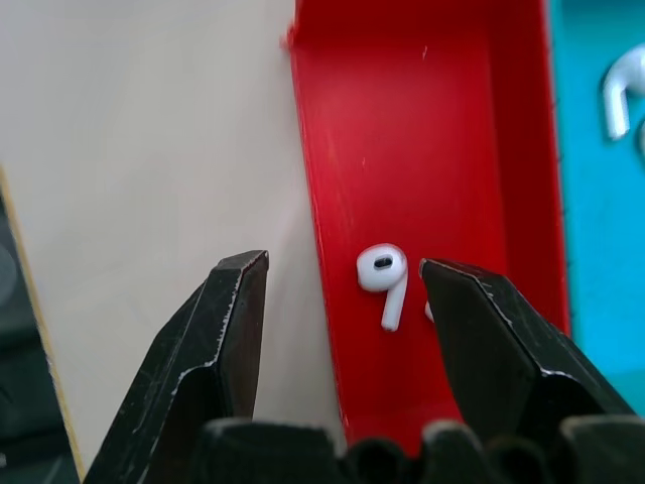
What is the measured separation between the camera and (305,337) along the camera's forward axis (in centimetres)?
13.9

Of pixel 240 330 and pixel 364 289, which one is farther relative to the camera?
pixel 364 289

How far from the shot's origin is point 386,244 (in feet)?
0.469

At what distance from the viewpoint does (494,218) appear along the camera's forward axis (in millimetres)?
147

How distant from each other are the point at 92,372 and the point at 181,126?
0.091 m

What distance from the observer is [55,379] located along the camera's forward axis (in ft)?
0.449

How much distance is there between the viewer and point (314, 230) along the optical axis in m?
0.140

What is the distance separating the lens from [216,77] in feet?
0.443

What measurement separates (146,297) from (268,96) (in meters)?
0.081

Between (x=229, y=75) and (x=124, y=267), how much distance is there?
75 mm

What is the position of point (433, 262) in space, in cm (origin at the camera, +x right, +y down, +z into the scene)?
(2.9, 0.5, 9.8)

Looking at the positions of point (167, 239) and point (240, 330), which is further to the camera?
point (167, 239)

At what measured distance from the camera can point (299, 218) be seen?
0.457ft

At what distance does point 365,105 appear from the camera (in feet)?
0.452

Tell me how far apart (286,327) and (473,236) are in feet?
0.248

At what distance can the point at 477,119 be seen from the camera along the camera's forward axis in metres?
0.144

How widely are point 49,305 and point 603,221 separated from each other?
0.197 metres

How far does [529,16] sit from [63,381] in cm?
19.2

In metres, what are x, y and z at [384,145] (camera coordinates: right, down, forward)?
(0.024, -0.034, 0.140)

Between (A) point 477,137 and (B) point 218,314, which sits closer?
(B) point 218,314

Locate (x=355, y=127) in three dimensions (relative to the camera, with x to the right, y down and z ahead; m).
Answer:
(0.013, -0.039, 0.138)
